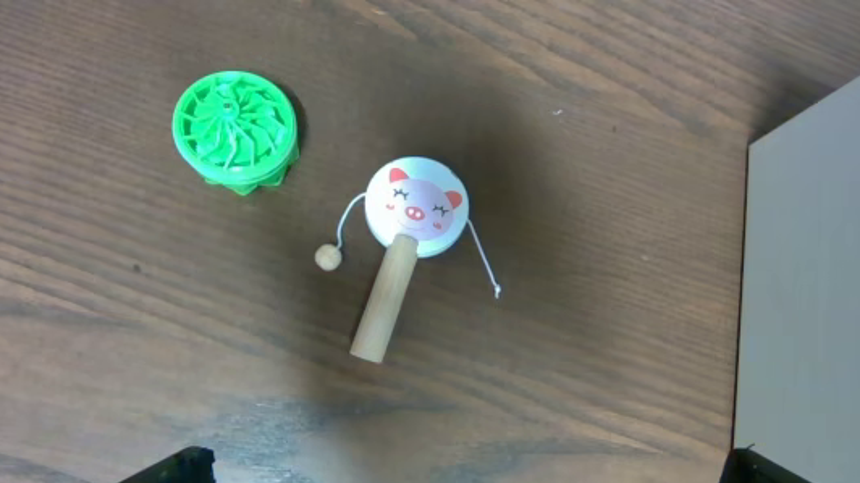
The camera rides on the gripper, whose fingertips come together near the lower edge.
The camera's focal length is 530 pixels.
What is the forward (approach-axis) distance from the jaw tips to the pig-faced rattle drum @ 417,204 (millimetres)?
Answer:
Approximately 173 mm.
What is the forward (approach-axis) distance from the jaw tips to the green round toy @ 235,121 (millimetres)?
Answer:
Approximately 164 mm.
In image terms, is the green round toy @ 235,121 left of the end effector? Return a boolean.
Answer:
true
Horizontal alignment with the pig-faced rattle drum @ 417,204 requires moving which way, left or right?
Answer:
left
